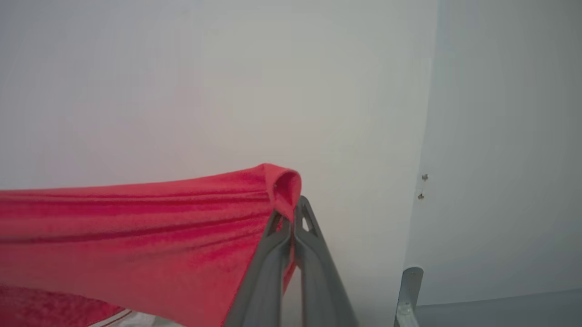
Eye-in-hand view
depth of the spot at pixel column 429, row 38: 24 cm
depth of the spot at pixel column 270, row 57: 25 cm
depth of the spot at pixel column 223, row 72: 27 cm
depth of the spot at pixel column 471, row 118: 30 cm
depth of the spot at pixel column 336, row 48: 25 cm
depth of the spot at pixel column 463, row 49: 25 cm
